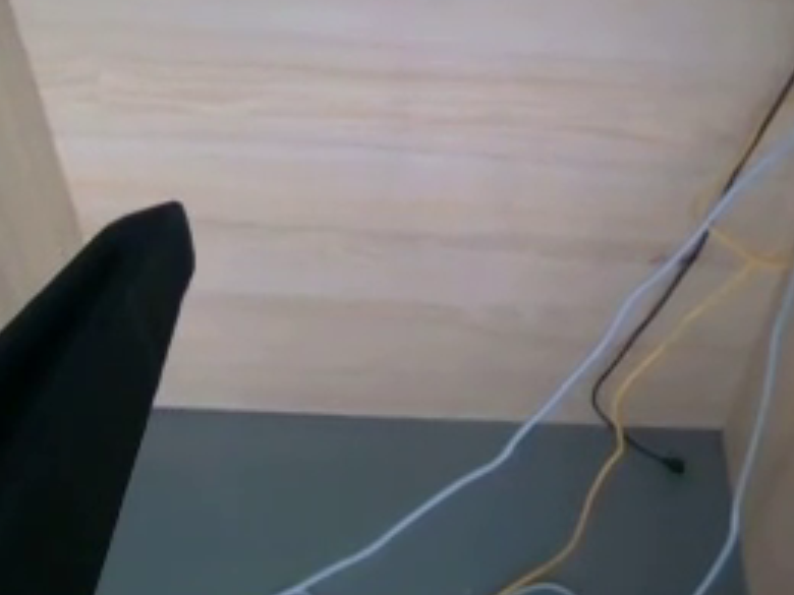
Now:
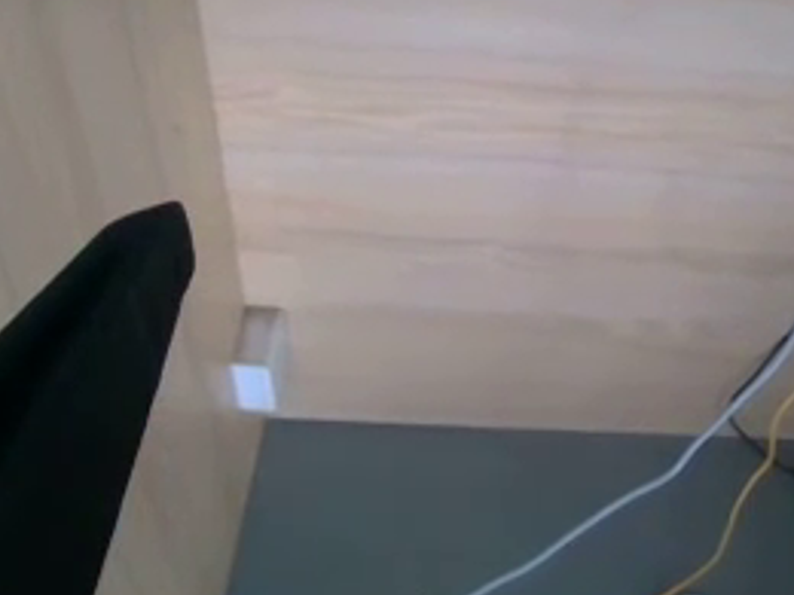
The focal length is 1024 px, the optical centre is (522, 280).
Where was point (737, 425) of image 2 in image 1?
[602, 413]
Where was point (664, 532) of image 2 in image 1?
[525, 519]
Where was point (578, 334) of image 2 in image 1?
[433, 320]
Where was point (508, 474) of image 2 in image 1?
[374, 461]
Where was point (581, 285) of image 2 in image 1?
[429, 270]
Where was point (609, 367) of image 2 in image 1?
[470, 354]
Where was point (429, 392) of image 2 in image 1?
[294, 378]
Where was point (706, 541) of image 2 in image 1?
[567, 528]
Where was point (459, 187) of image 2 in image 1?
[291, 172]
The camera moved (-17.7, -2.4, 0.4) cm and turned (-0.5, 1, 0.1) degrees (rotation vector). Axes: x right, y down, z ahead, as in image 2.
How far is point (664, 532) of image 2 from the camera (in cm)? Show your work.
Same point in image 1: (525, 519)
Lens distortion: small
Corrected for the turn = (525, 519) rotated by (0.5, -1, -0.1) degrees = (508, 510)
Disparity in x = 508 - 664 = -156 px
Pixels from centre = 508 - 522 = -14 px
Depth = (focal length * move right - pixels from centre * move ahead) / disparity = (1024 * (-17.7) - (-14) * 0.4) / (-156) = (-18124.8 - (-5.6)) / (-156) = -18119.2 / (-156) = 116.1 cm
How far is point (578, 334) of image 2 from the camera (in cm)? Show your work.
Same point in image 1: (433, 320)
Lens distortion: small
Corrected for the turn = (433, 320) rotated by (0.5, -1, -0.1) degrees = (415, 311)
Disparity in x = 415 - 578 = -163 px
Pixels from centre = 415 - 522 = -107 px
Depth = (focal length * move right - pixels from centre * move ahead) / disparity = (1024 * (-17.7) - (-107) * 0.4) / (-163) = (-18124.8 - (-42.8)) / (-163) = -18082 / (-163) = 110.9 cm
